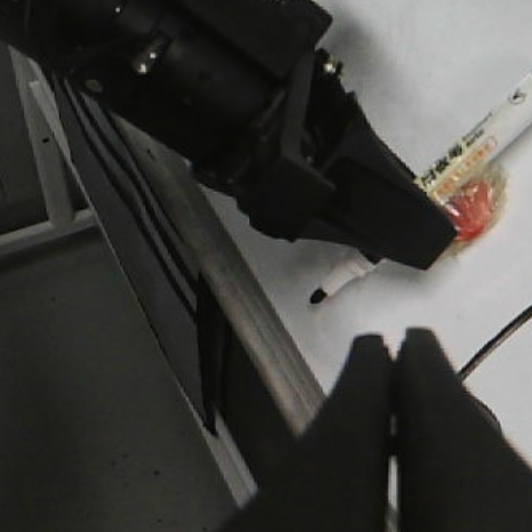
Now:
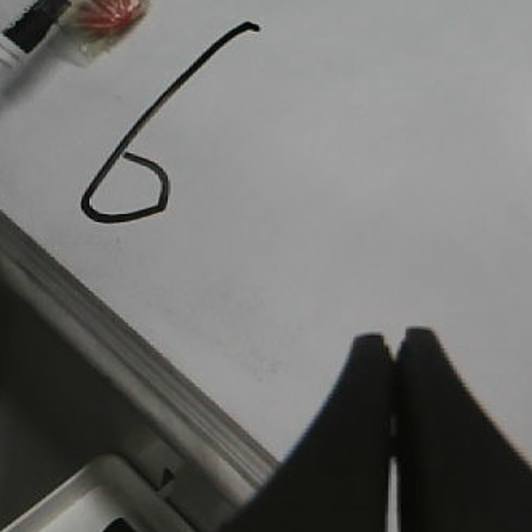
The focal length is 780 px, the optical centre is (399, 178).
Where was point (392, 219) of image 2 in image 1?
out of view
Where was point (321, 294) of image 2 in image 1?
out of view
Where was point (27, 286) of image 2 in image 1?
hidden
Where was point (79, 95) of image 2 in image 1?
[421, 302]
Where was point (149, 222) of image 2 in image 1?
hidden
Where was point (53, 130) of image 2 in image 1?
[394, 337]
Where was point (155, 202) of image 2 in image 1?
hidden
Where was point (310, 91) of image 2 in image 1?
out of view
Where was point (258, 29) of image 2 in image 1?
out of view
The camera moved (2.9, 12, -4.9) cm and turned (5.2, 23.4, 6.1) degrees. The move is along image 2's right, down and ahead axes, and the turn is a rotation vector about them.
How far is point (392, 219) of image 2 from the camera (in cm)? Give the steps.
Same point in image 1: out of view, so can't triangulate
Estimated depth ≈ 30.1 cm
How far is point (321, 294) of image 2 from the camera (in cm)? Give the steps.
Same point in image 1: out of view, so can't triangulate
Estimated depth ≈ 29.7 cm
